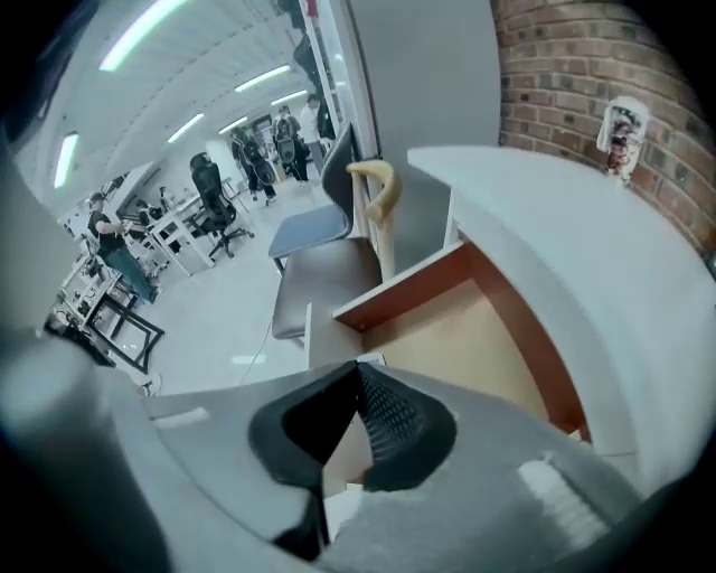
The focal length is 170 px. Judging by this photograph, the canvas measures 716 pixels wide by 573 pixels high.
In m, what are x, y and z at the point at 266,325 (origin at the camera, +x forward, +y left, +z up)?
(1.021, 0.590, -0.294)

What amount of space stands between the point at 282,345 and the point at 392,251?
2.958ft

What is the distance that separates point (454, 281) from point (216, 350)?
4.670 ft

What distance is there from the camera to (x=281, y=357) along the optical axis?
2.802ft

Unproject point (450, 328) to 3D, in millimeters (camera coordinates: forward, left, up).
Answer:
(271, -167, -85)

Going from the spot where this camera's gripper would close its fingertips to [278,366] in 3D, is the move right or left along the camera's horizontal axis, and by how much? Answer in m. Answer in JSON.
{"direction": "left", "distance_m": 0.424}

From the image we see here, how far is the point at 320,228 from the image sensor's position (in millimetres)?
731

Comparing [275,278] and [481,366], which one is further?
[275,278]

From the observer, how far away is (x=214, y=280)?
149.1 cm

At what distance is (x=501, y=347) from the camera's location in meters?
0.205

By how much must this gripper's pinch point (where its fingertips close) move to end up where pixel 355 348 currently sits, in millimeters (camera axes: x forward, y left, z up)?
(235, -5, -91)

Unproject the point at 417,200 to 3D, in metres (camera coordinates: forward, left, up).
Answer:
(0.570, -0.227, 0.295)

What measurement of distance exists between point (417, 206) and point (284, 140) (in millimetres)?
3216

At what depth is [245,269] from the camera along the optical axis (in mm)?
1488

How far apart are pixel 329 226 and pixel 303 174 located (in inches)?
119.67

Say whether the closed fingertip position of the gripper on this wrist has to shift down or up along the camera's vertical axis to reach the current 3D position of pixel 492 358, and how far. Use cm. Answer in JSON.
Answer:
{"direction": "down", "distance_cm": 6.8}

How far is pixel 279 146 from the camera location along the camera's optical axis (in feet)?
8.012

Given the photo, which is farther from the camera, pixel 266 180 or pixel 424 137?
pixel 266 180

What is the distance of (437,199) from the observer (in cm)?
56.8

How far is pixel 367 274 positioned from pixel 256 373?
86.6cm

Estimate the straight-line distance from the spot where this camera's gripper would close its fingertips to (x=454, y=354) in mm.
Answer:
231

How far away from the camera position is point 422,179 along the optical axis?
51.5 centimetres

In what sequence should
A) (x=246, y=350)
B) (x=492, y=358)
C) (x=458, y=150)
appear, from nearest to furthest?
(x=458, y=150) < (x=492, y=358) < (x=246, y=350)

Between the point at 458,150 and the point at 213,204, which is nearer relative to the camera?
the point at 458,150

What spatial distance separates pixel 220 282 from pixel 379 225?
183.7 cm

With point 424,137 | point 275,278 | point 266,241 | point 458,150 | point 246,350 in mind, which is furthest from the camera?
point 266,241

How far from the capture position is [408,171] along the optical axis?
1.622ft
